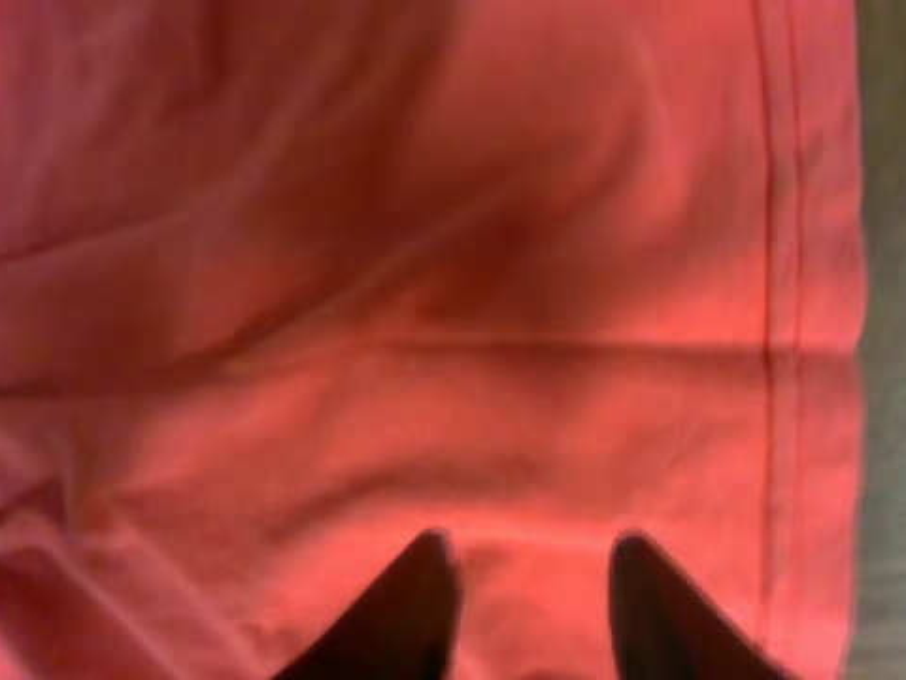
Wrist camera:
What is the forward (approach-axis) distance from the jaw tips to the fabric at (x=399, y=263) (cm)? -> 9.7cm
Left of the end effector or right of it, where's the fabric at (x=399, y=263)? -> Left
